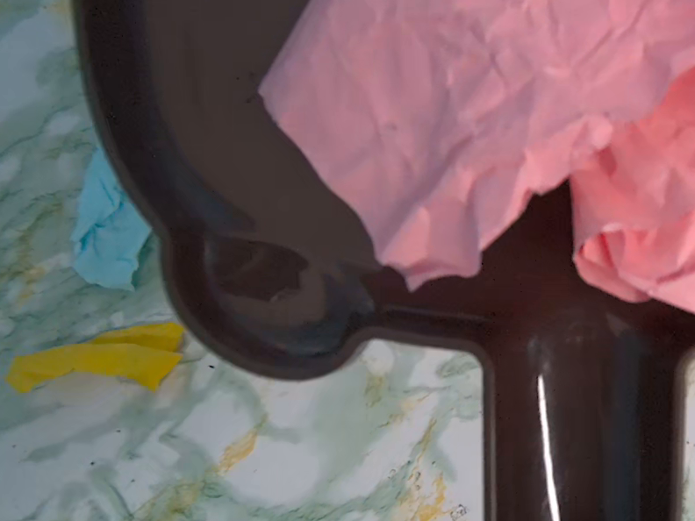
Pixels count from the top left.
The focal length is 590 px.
please estimate depth for the dustpan @ (209, 24)
Report lengths in cm. Reply in plain English.
The range from the camera to the dustpan @ (209, 24) is 11.7 cm.
What is the depth value of the pink wad @ (612, 51) in cm? Reply in plain English.
The pink wad @ (612, 51) appears at a camera distance of 6.8 cm.
I'd like the distance from the camera to pixel (454, 467). Report lengths in cm. Reply in plain English.
The z-distance from the camera to pixel (454, 467) is 33.6 cm.
Could you estimate how much farther pixel (87, 191) is from the camera than pixel (424, 3) in cm? Reply in plain English.
The extra depth of pixel (87, 191) over pixel (424, 3) is 34.4 cm.
Please estimate how far the dustpan @ (209, 24) lies from pixel (68, 299). Report lengths in cm. Reply in plain English.
Going straight from the dustpan @ (209, 24) to pixel (68, 299) covers 33.5 cm.
Along the viewing direction, how far away is pixel (34, 45) in cm? Reply in plain English.
As far as I can tell, pixel (34, 45) is 47.1 cm from the camera.
what is distance of pixel (218, 472) to the camera
Report lengths in cm. Reply in plain English.
The range from the camera to pixel (218, 472) is 37.3 cm.
